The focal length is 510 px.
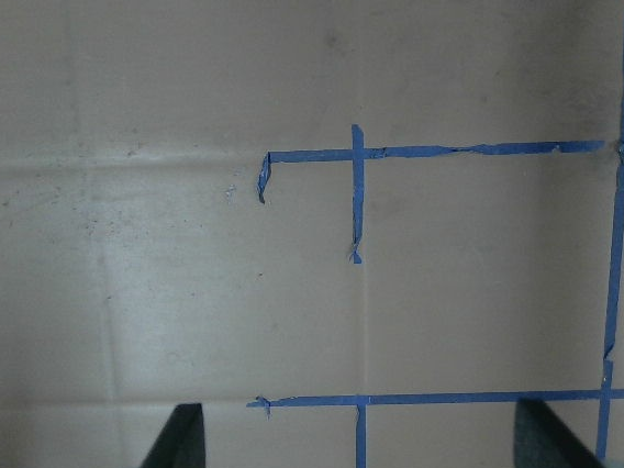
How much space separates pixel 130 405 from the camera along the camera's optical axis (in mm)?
515

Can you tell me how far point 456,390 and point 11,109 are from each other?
0.49 m

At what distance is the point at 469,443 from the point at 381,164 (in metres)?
0.29

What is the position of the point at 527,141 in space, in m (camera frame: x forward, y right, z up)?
(0.456, 0.194, 0.084)

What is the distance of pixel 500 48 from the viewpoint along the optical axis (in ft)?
1.45

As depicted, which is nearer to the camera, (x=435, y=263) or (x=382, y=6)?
(x=382, y=6)

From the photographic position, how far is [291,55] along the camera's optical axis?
448mm

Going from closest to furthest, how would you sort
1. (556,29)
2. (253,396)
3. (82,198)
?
(556,29) < (82,198) < (253,396)

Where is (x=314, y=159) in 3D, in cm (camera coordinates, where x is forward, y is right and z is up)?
(46.4, 0.3, 6.8)

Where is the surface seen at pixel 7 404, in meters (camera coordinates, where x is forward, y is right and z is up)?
(0.518, -0.307, -0.172)

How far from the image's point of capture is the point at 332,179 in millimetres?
467

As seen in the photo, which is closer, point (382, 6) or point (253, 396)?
point (382, 6)

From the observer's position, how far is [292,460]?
20.52 inches

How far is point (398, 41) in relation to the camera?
1.455ft

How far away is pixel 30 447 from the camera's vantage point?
0.53m

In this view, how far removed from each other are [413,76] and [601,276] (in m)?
0.26

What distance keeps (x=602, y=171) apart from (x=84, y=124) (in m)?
0.47

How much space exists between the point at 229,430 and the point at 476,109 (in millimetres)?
390

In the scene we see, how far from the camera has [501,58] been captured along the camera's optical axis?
0.44 m

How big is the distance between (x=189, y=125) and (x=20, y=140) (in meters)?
0.16

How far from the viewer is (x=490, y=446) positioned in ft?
1.68

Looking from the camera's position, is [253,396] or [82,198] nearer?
[82,198]

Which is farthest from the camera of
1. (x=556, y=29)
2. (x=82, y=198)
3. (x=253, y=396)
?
(x=253, y=396)
